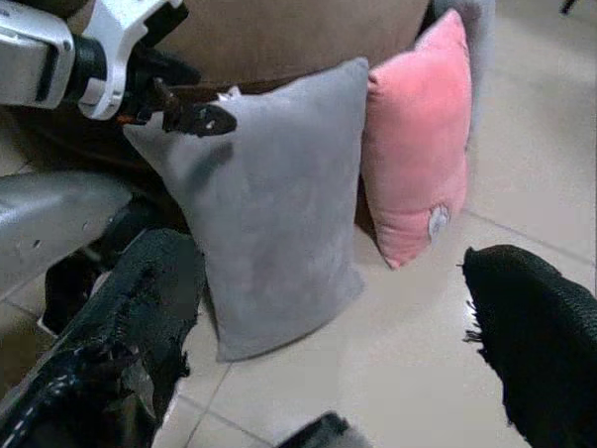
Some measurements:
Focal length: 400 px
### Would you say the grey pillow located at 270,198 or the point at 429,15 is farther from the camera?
Looks like the point at 429,15.

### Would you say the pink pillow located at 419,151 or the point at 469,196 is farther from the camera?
Looks like the point at 469,196.

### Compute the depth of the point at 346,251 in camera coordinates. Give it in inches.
Its depth is about 23.4 inches.

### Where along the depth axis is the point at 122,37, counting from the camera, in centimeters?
27.3 centimeters or so.

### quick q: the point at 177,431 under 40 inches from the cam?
yes

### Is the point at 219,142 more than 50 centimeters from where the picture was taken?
no

